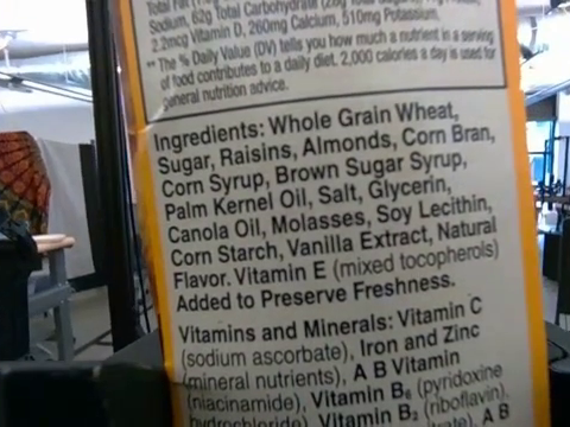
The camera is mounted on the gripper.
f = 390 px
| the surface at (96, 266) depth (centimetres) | 436.9 |
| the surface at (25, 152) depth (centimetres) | 364.6 |
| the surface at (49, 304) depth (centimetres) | 227.8 |
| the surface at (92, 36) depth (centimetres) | 60.9 |
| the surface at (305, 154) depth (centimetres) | 5.3 |
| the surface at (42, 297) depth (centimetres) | 222.3 |
